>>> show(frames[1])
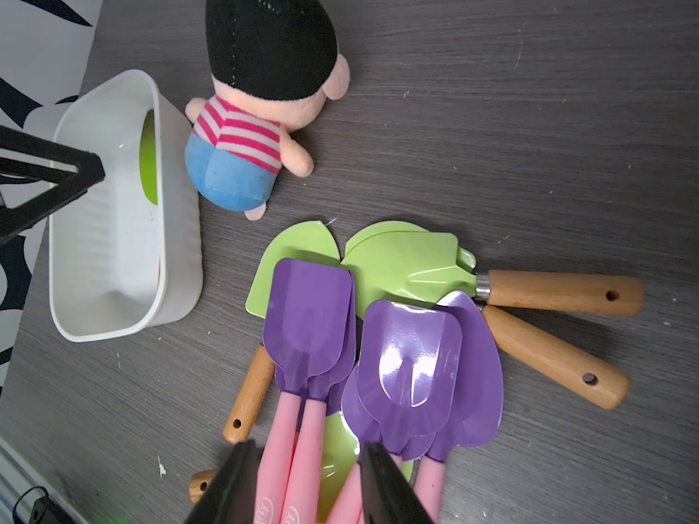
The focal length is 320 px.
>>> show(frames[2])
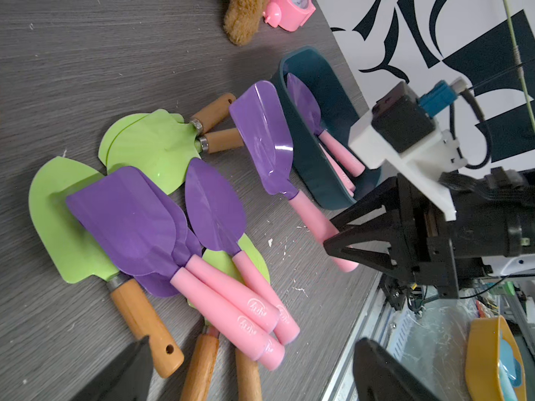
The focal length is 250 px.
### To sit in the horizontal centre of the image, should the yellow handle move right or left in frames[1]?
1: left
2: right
1

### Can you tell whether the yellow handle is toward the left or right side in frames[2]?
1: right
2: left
2

